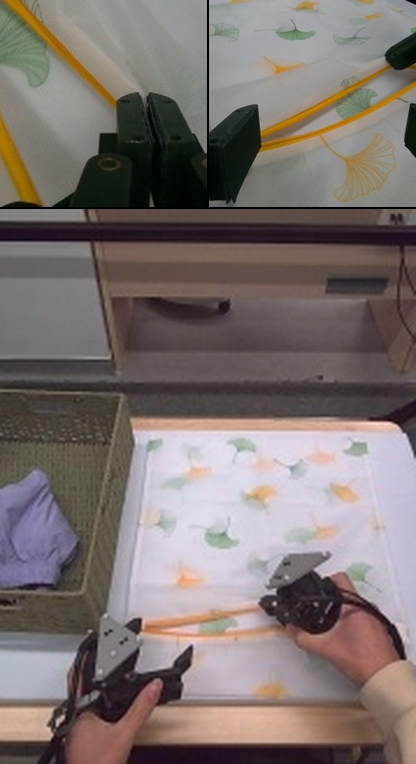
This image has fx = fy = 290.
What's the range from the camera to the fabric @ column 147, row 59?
~0.11 metres
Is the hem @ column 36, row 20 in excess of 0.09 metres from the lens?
Yes
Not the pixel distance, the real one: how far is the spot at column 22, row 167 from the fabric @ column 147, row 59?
~0.06 metres
